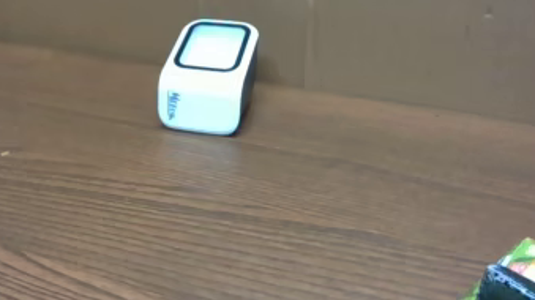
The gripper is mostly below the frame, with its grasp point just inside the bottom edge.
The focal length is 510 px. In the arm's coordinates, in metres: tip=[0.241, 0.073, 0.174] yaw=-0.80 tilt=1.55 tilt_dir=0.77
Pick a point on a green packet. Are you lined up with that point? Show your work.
Green packet: pixel (532, 259)
Going straight down, the gripper lands: below the image
Error right in the image ≈ 0.186 m
Error up in the image ≈ 0.165 m
Image right, in the arm's axes = (cos(yaw), sin(yaw)) = (cos(-0.80), sin(-0.80)) = (0.697, -0.717)
Image up, in the arm's axes = (-sin(yaw), cos(yaw)) = (0.717, 0.697)
Move = error right × image right + error up × image up = 0.186 × (0.697, -0.717) + 0.165 × (0.717, 0.697) = (0.248, -0.018) m
New position = tip + move = (0.241, 0.073) + (0.248, -0.018) = (0.489, 0.055) m
Distance to move = √(0.248² + (-0.018)²) = 0.249 m
Lined up (within 0.02 m)? 0.249 ≥ 0.02, so no
